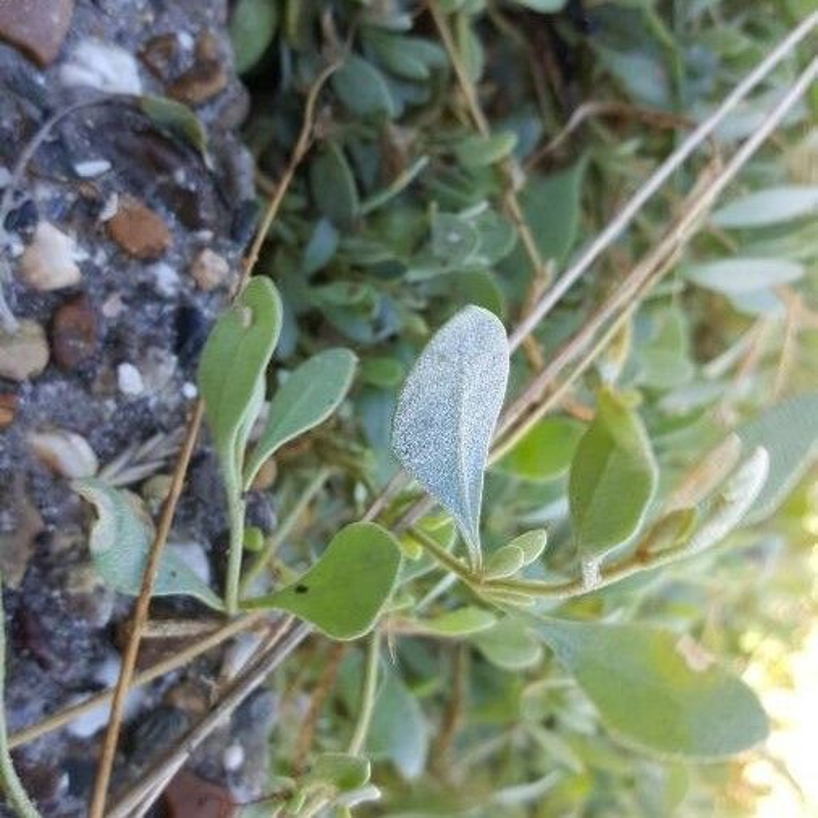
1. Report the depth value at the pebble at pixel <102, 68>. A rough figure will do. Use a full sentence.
The pebble at pixel <102, 68> lies at roughly 253 mm from the camera.
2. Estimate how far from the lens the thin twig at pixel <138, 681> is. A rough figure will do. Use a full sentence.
Relative to the camera, the thin twig at pixel <138, 681> sits at a depth of 242 mm.
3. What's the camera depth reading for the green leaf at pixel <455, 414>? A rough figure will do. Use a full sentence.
Along the camera's viewing axis, the green leaf at pixel <455, 414> is 219 mm out.
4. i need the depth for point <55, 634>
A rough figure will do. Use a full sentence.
The distance from the camera to point <55, 634> is 240 mm.
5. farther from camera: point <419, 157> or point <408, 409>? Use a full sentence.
Of point <419, 157> and point <408, 409>, the one with the larger depth is point <419, 157>.
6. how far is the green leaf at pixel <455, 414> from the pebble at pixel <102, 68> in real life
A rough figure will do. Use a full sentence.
In the real scene, the pebble at pixel <102, 68> and the green leaf at pixel <455, 414> are separated by 78 mm, point to point.
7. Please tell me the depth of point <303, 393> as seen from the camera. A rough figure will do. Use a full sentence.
The camera is separated from point <303, 393> by 246 mm.
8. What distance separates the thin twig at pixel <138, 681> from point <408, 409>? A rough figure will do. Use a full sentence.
Going straight from the thin twig at pixel <138, 681> to point <408, 409> covers 58 mm.
